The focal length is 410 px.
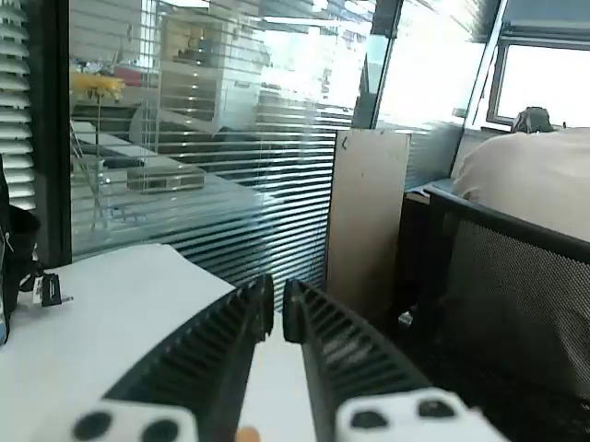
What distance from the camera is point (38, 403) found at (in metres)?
0.415

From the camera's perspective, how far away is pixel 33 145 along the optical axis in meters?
0.616

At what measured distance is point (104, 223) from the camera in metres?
0.755

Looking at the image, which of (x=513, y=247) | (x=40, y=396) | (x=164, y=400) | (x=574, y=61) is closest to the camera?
(x=164, y=400)

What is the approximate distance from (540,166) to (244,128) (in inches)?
23.23

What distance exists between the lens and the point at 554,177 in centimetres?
64.9

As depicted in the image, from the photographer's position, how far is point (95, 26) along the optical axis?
0.640 meters

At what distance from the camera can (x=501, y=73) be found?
5.990 ft

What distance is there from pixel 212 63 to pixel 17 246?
19.34 inches

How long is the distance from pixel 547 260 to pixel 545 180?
0.458 feet

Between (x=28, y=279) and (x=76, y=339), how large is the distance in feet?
0.317

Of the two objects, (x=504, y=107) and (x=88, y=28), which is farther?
(x=504, y=107)

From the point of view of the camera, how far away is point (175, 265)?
722 millimetres

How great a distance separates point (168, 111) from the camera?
0.780 metres

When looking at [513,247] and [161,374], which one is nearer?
[161,374]

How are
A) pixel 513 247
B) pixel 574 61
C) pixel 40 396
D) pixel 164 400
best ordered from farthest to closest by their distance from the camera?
1. pixel 574 61
2. pixel 513 247
3. pixel 40 396
4. pixel 164 400

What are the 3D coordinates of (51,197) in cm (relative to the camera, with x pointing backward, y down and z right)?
(-64.2, -3.7, -39.1)

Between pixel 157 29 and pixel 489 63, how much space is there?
1.583 meters

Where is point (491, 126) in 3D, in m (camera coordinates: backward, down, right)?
(-1.891, -0.430, 0.846)

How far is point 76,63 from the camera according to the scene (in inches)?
25.13

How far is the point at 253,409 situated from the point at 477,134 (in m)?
1.810

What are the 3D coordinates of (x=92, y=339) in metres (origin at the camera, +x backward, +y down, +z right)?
(-0.515, 0.146, -0.262)

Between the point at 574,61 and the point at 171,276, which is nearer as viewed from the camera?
the point at 171,276
